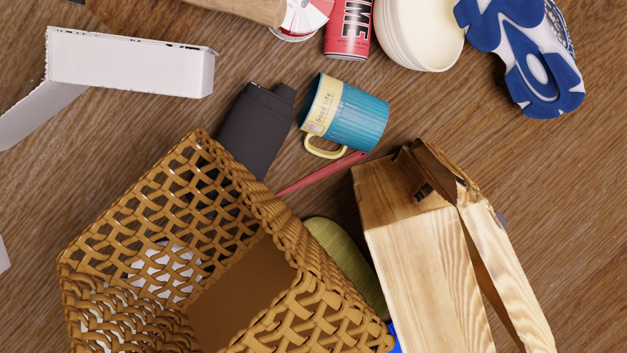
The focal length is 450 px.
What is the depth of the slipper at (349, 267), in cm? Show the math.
Opposite edges: (308, 218), (390, 317)
Physical size across the view: about 19.6 cm
Size in pixels = sqrt((390 - 308)^2 + (317 - 218)^2) = 129 px
Distance from the camera = focal length * physical size / size in pixels = 450 * 19.6 / 129 = 68.4 cm
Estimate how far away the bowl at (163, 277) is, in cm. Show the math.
Opposite edges: (178, 245), (135, 297)
Physical size across the view: about 9.9 cm
Size in pixels = sqrt((178 - 135)^2 + (297 - 245)^2) = 67 px
Distance from the camera = focal length * physical size / size in pixels = 450 * 9.9 / 67 = 66.5 cm
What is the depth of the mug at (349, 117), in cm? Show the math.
Opposite edges: (304, 100), (383, 133)
Physical size across the view: about 12.1 cm
Size in pixels = sqrt((383 - 304)^2 + (133 - 100)^2) = 86 px
Distance from the camera = focal length * physical size / size in pixels = 450 * 12.1 / 86 = 63.3 cm
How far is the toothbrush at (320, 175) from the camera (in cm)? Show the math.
Opposite edges: (275, 195), (365, 152)
Physical size across the view: about 15.0 cm
Size in pixels = sqrt((365 - 275)^2 + (195 - 152)^2) = 100 px
Distance from the camera = focal length * physical size / size in pixels = 450 * 15.0 / 100 = 67.5 cm
